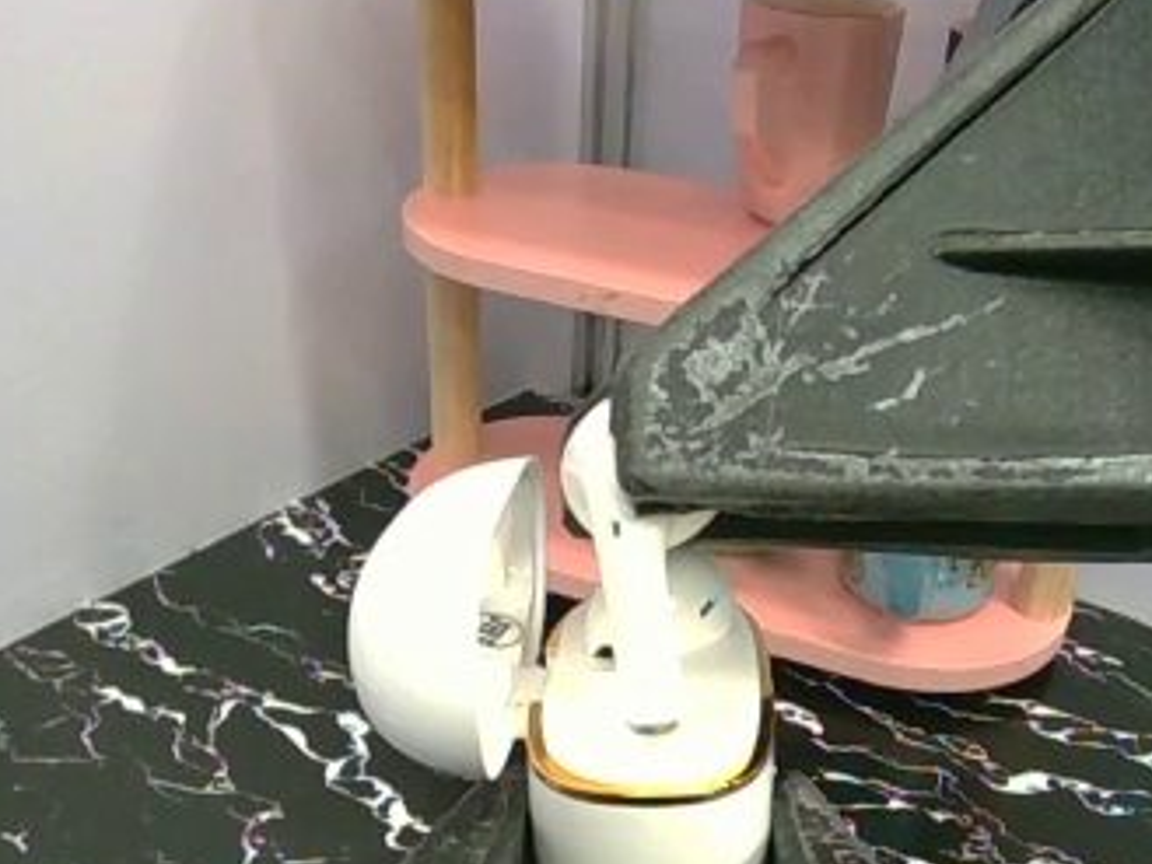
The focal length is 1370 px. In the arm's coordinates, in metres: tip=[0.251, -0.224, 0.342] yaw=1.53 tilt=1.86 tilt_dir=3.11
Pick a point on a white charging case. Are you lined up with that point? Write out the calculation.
White charging case: pixel (653, 851)
Going straight down, the gripper lands at: (645, 812)
Error right in the image ≈ 0.000 m
Error up in the image ≈ -0.027 m
Image right, in the arm's axes = (cos(yaw), sin(yaw)) = (cos(1.53), sin(1.53)) = (0.041, 0.999)
Image up, in the arm's axes = (-sin(yaw), cos(yaw)) = (-0.999, 0.041)
Move = error right * image right + error up * image up = 0.000 * (0.041, 0.999) + (-0.027) * (-0.999, 0.041) = (0.027, -0.001) m
Goal = tip + move = (0.251, -0.224) + (0.027, -0.001) = (0.278, -0.225) m
Length of the move = sqrt(0.027^2 + (-0.001)^2) = 0.027 m
Lined up (within 0.02 m)? 0.027 >= 0.02, so no
